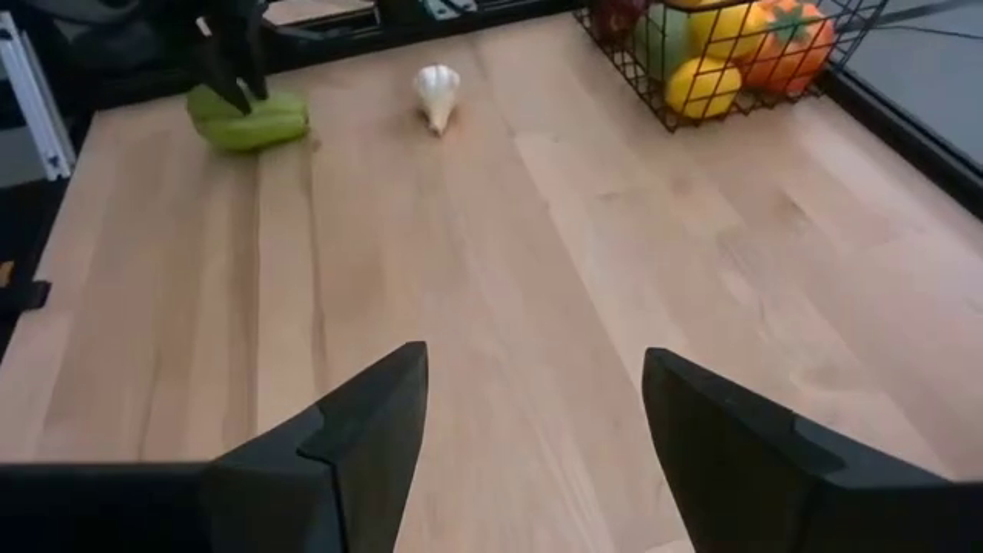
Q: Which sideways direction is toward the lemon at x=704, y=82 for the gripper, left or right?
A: right
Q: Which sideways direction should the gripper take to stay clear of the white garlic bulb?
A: right
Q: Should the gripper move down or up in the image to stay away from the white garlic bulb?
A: down
